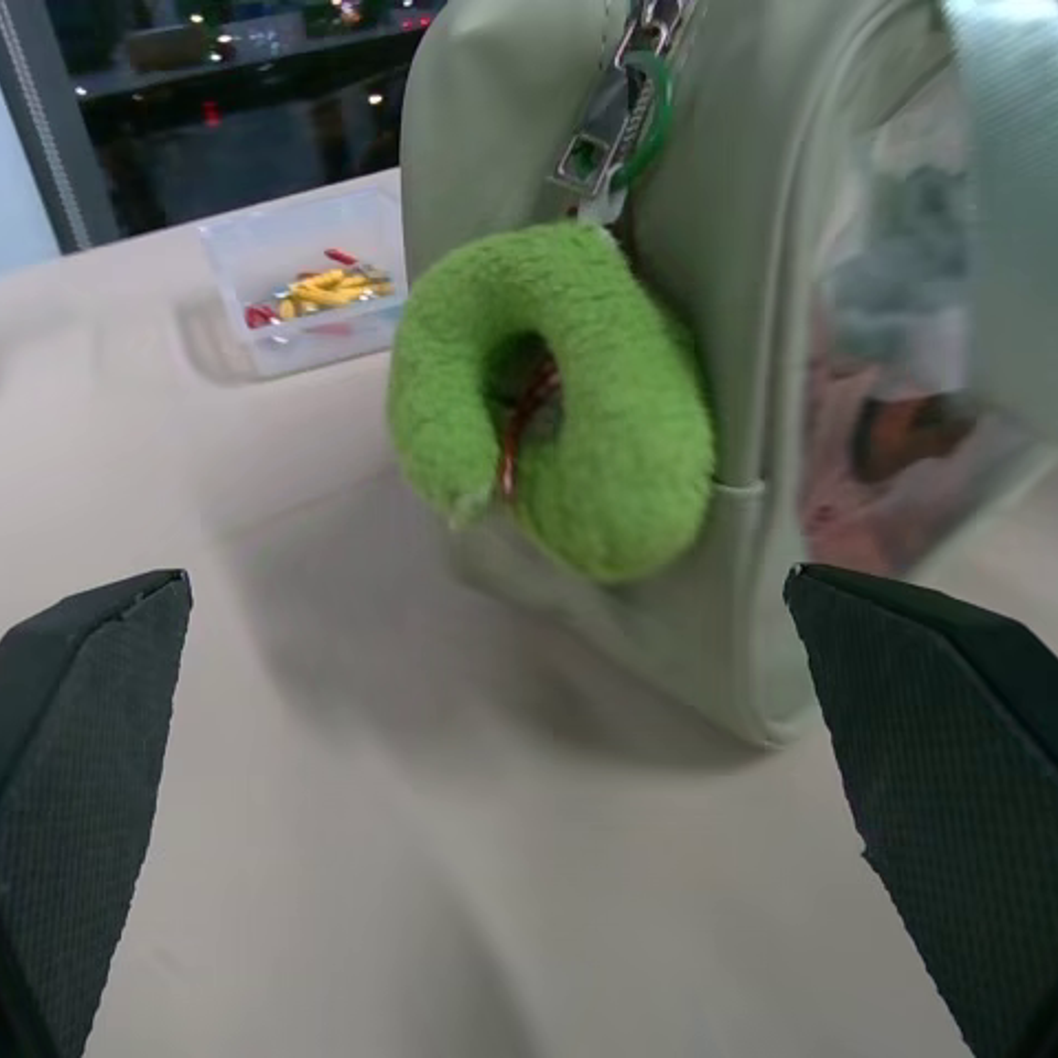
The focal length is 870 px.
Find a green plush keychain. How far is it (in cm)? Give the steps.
Location: (605, 483)
Edge pixels: (499, 234), (592, 579)
Size in pixels = √((592 - 499)² + (579 - 234)²) = 357 px
Real size ≈ 6.0 cm
Distance = focal length × real size / size in pixels = 870 × 6.0 / 357 = 14.6 cm
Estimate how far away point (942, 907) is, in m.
0.07
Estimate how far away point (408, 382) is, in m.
0.15
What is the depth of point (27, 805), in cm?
6.2
